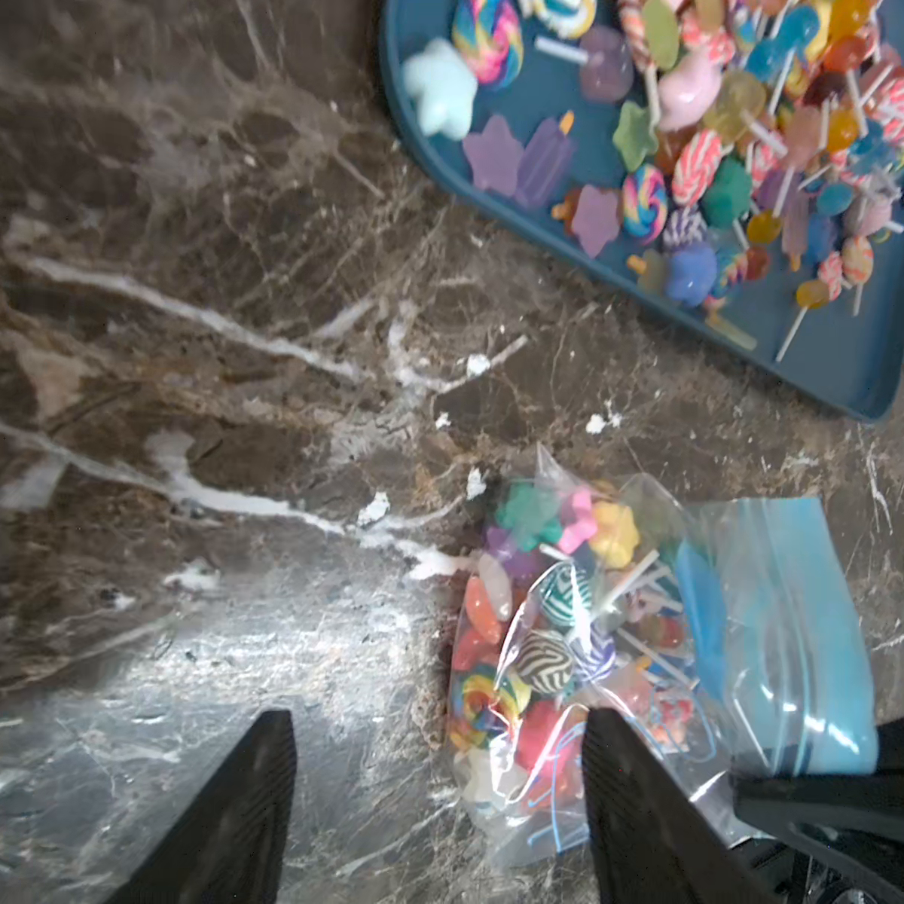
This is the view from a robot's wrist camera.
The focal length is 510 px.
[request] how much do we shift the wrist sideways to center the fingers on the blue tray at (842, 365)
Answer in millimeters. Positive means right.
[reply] 247
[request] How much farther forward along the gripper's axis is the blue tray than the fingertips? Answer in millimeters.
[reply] 233
